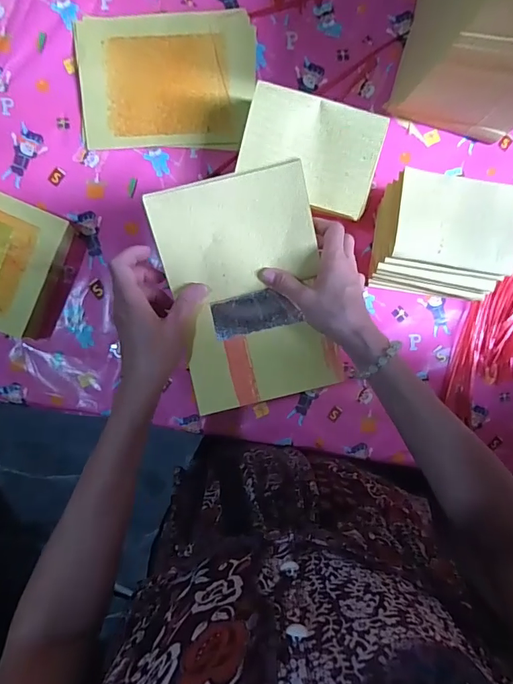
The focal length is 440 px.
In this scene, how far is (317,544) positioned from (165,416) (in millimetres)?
352

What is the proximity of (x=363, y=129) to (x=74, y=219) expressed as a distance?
39.0cm

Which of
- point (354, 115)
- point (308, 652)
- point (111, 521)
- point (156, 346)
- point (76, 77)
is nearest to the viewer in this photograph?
point (308, 652)

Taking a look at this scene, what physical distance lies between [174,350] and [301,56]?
46.3cm

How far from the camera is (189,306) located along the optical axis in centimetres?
44.7

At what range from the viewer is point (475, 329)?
627 millimetres

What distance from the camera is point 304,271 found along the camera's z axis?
456 mm

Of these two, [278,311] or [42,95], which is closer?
[278,311]

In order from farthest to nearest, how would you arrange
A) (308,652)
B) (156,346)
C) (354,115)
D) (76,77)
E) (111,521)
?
(76,77), (354,115), (156,346), (111,521), (308,652)

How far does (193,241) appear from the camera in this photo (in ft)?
1.477

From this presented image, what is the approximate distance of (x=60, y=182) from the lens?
0.612 m

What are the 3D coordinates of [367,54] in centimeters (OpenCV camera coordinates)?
(15.5, -39.4, 62.5)

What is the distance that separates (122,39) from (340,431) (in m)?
0.607

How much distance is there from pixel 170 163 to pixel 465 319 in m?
0.472

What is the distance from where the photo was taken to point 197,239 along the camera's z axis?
0.450 metres

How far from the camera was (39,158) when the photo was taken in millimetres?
608

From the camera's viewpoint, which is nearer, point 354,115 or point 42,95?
point 354,115

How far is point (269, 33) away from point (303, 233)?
0.355 m

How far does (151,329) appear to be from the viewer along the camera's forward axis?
1.390ft

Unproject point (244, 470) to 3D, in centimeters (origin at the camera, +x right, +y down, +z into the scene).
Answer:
(-1.4, 15.8, 52.4)

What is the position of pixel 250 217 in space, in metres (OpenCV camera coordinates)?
(-0.005, -0.124, 0.449)

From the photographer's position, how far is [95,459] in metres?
0.389

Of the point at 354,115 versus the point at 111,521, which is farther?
the point at 354,115
